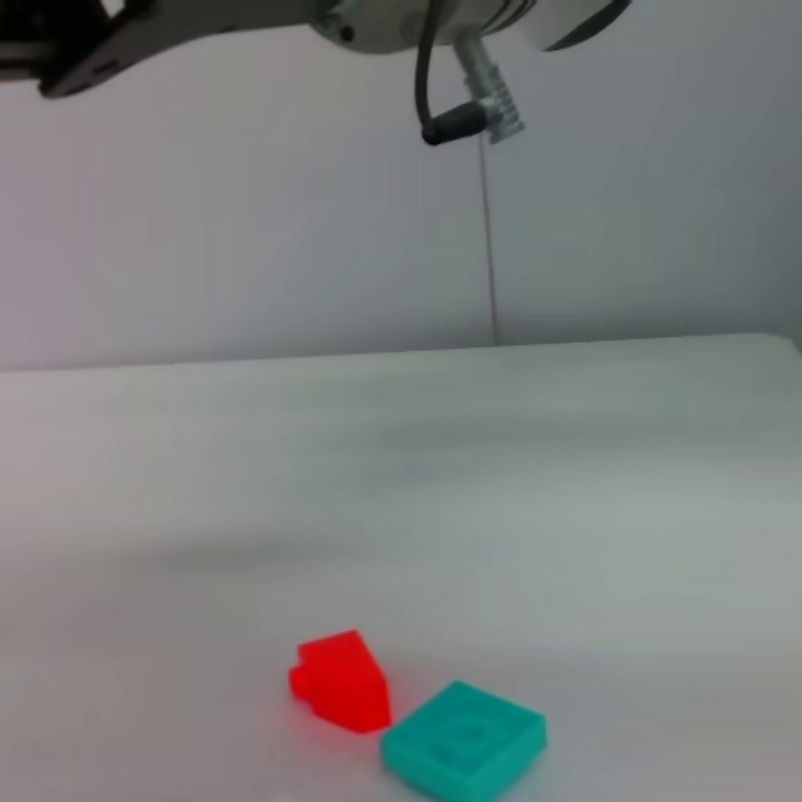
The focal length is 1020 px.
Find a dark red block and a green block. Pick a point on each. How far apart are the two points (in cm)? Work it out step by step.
Dark red block: at (338, 675), depth ≈ 29.8 cm
Green block: at (467, 742), depth ≈ 26.4 cm
Offset across the image ≈ 3.8 cm
Depth offset = 29.8 - 26.4 = 3.4 cm
Straight-line distance = √(offset across the image² + depth offset²) = √(3.8² + 3.4²) = 5.1 cm
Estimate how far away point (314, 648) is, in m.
0.313
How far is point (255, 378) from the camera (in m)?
0.684
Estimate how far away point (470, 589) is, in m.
0.371
